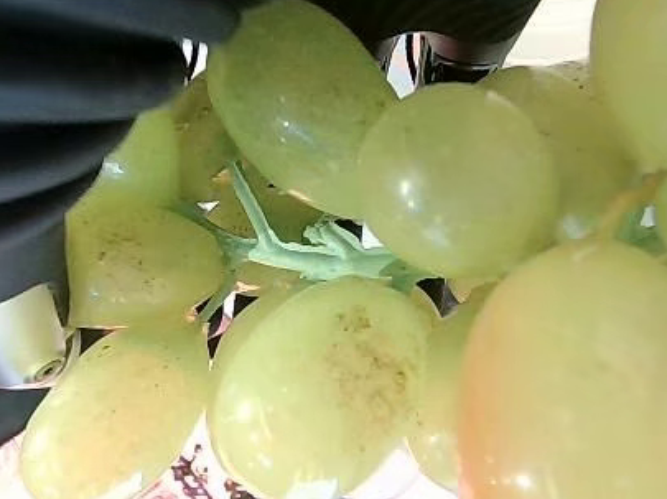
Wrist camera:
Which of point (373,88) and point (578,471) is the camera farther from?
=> Of point (373,88) and point (578,471), the camera is farther from point (373,88).
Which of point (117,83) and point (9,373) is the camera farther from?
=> Of point (117,83) and point (9,373), the camera is farther from point (9,373).
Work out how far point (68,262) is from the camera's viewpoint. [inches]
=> Point (68,262) has a depth from the camera of 3.2 inches.
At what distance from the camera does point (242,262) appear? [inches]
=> Seen from the camera, point (242,262) lies at a depth of 3.9 inches.
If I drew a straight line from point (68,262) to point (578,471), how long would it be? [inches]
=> Measured in 3D, the distance from point (68,262) to point (578,471) is 3.1 inches.
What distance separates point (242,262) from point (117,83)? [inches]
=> The 3D distance between point (242,262) and point (117,83) comes to 1.9 inches.
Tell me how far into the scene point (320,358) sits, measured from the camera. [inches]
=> The photo places point (320,358) at a depth of 3.2 inches.
